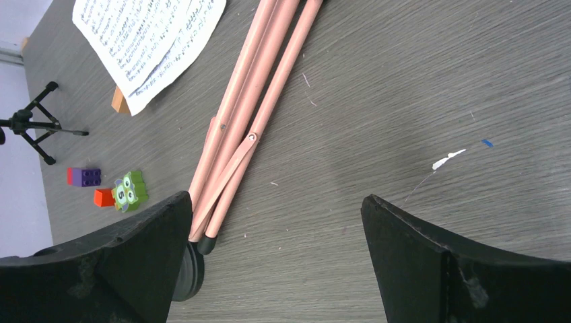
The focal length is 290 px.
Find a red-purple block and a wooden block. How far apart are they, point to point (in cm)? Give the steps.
Red-purple block: at (82, 177), depth ≈ 50.8 cm
Wooden block: at (120, 105), depth ≈ 44.4 cm
Difference across the image ≈ 15.3 cm
Depth difference = 50.8 − 44.4 = 6.4 cm
Distance = √(difference across the image² + depth difference²) = √(15.3² + 6.4²) = 16.6 cm
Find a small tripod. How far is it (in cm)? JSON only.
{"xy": [18, 122], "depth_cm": 53.3}
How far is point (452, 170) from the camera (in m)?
0.226
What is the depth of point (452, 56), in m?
0.223
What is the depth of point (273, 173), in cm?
31.9
